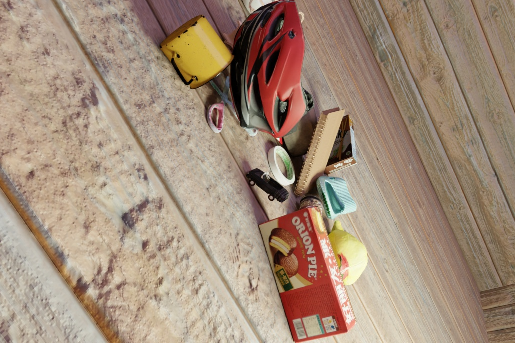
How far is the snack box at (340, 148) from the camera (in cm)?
137.1
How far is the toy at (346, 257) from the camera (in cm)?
111.4
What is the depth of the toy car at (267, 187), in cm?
92.3
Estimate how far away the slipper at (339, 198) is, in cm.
121.3
